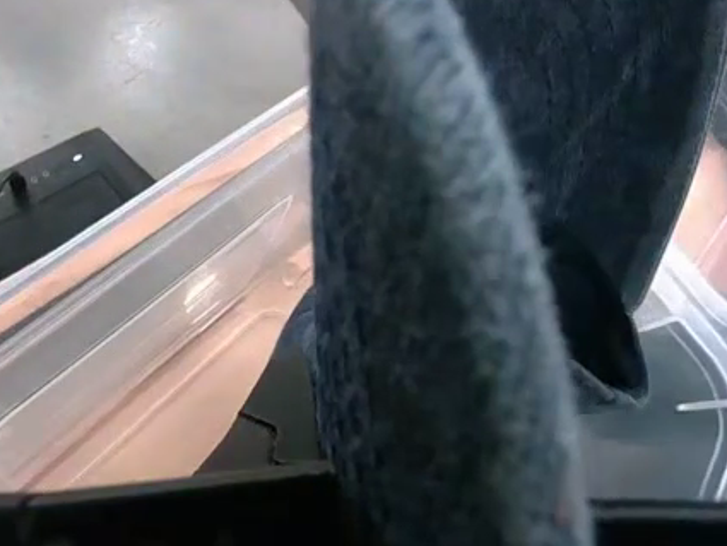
What's nearer the camera in this picture, the surface at (64,474) or the surface at (147,65)?
Answer:
The surface at (64,474)
Is the surface at (91,139) further back in the scene than the surface at (657,392)?
Answer:
Yep
How far from the camera would you say the surface at (147,435) is, in cm? Round it.
Answer:
24 cm
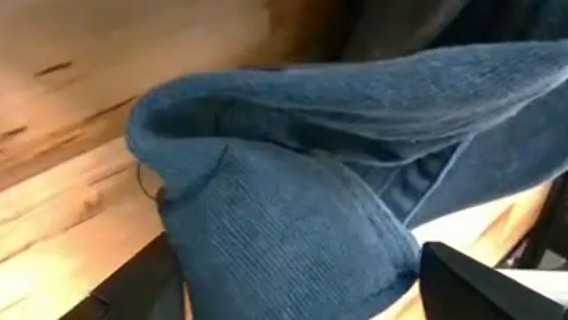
What's nearer the camera in this picture, the surface at (172,58) or the surface at (234,288)?
Answer:
The surface at (234,288)
Is the surface at (293,51) further back in the scene than the surface at (330,271)?
Answer:
Yep
How far from the camera would you say the surface at (75,167) is, in cm? Round it.
Answer:
12 cm
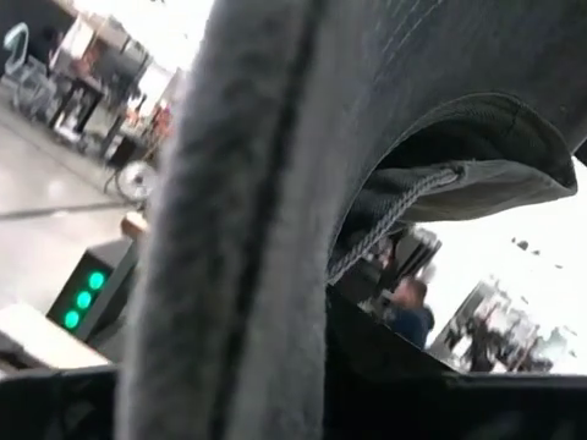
What's nearer the camera in this picture, the surface at (5,193) or the surface at (36,91)?
Answer:
The surface at (5,193)
How far from the camera would you say the surface at (554,282) is, in cm? Round it.
Answer:
368 cm
